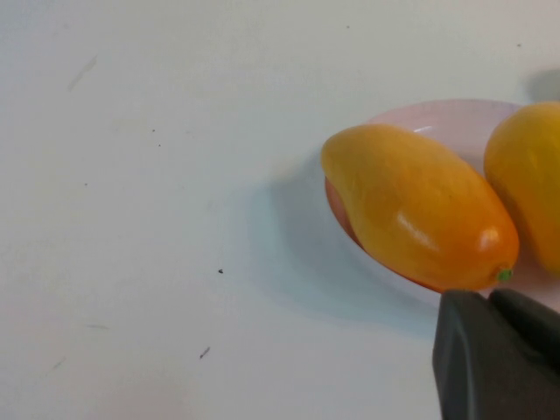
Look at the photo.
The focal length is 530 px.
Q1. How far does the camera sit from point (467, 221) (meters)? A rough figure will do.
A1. 0.22 m

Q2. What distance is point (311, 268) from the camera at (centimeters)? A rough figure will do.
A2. 28 cm

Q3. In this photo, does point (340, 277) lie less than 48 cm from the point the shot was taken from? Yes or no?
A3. yes

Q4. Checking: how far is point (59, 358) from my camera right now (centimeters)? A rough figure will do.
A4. 25 cm

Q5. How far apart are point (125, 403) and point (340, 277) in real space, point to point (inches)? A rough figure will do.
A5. 5 in

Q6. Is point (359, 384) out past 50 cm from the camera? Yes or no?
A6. no

